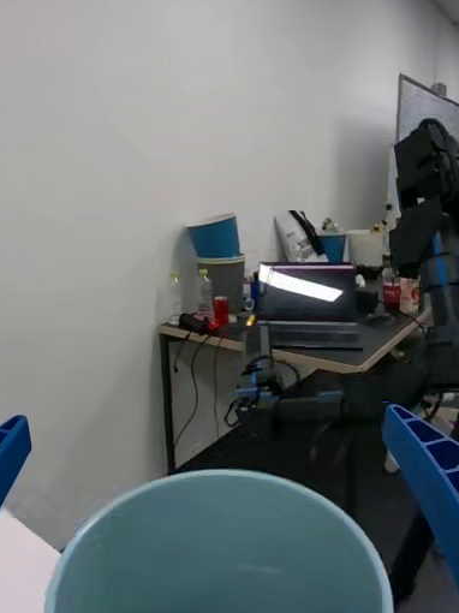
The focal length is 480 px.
Measured in 3D, the distance from the light blue bin @ (219, 576) to pixel (409, 259) is 32.6 cm.
Measured in 3D, the distance from pixel (268, 404) to pixel (346, 202) is 281.3 cm.
Measured in 3D, the distance from pixel (386, 260) to pixel (162, 285) is 137.9 cm.
